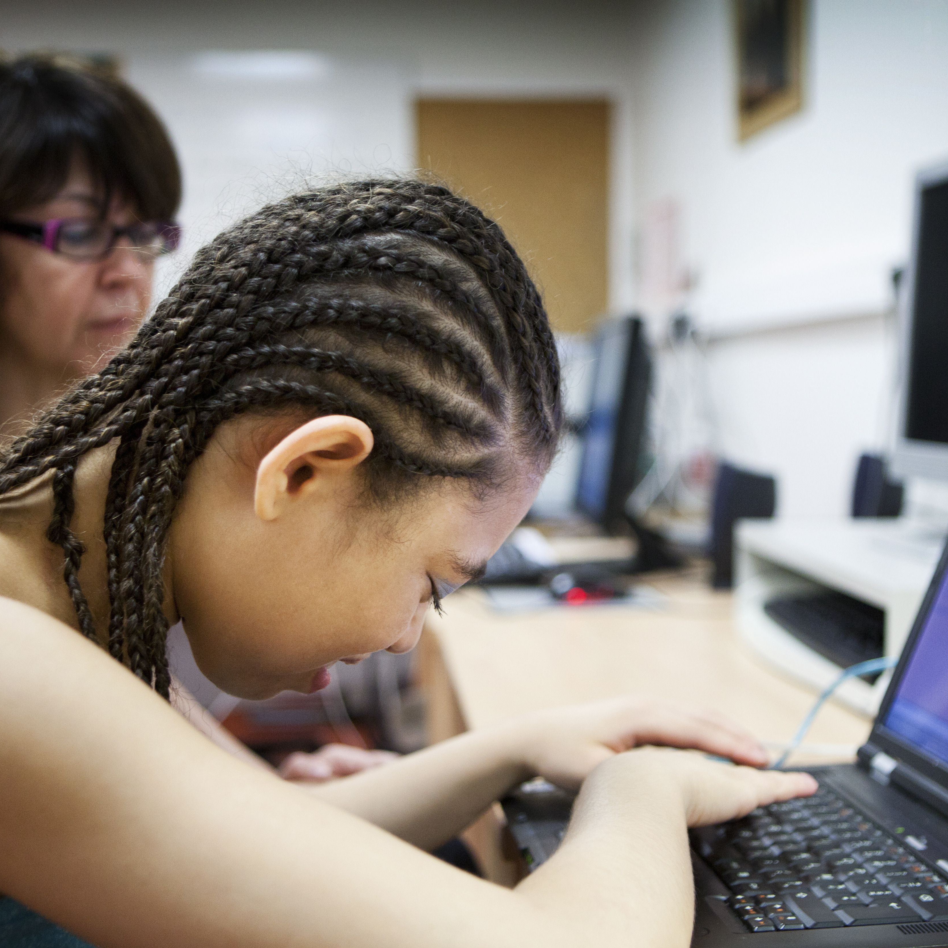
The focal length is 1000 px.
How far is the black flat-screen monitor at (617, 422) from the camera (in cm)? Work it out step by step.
Opposite edges: (629, 316), (605, 527)
True size ≈ 39.2 cm
Size in the image = √((629 - 605)² + (527 - 316)²) = 212 px
Distance from the camera = focal length × true size / size in the image = 1000 × 39.2 / 212 = 184.9 cm
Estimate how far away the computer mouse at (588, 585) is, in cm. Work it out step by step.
Opposite edges: (549, 592), (625, 582)
True size ≈ 12.9 cm
Size in the image = √((625 - 549)² + (592 - 582)²) = 77 px
Distance from the camera = focal length × true size / size in the image = 1000 × 12.9 / 77 = 167.5 cm
